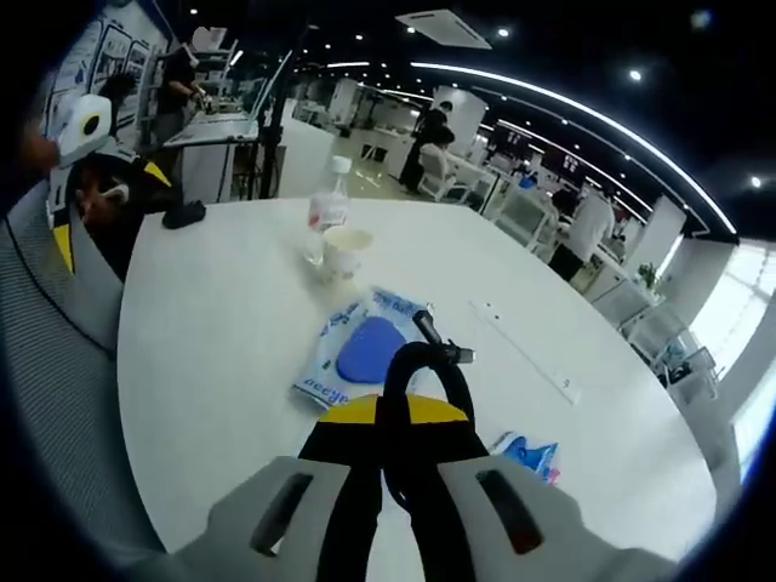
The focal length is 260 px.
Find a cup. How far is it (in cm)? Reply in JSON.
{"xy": [346, 243], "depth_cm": 34.7}
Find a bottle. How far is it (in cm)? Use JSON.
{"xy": [330, 203], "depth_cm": 35.9}
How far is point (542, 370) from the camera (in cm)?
38.9
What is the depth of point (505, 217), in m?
2.220
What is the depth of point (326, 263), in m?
0.353
